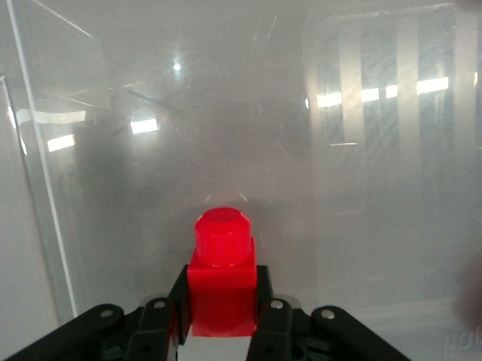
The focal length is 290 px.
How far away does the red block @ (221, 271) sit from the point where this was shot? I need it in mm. 130mm
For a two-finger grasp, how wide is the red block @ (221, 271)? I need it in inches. 1.2in
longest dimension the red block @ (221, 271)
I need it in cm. 6.0cm
